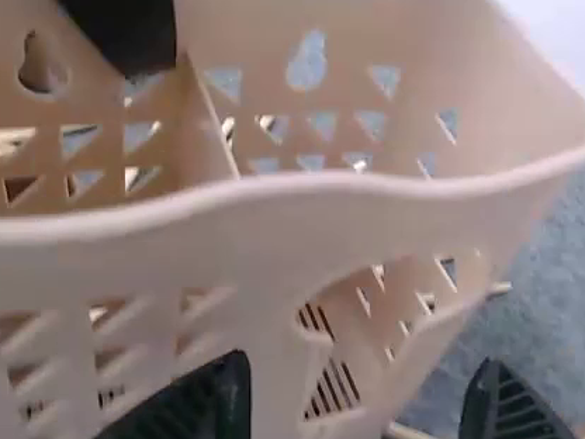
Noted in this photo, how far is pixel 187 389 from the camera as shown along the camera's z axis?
0.110 meters

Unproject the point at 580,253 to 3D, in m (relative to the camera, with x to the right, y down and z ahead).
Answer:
(0.158, 0.019, 0.358)

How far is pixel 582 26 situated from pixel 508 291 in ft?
0.650

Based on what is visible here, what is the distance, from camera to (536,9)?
0.432m

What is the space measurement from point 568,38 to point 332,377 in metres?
0.292

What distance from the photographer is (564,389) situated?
11.56 inches

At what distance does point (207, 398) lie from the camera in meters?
0.110

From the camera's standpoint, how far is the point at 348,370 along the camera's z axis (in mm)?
272

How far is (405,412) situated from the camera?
264 millimetres

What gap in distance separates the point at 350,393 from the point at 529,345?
0.321 feet

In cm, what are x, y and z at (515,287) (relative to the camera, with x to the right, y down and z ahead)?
(11.3, 3.5, 32.8)

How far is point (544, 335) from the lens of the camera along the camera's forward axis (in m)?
0.312

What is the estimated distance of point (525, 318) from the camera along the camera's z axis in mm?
316

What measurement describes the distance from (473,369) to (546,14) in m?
0.261

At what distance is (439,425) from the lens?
0.867ft

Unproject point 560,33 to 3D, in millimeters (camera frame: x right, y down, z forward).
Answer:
(175, -122, 429)
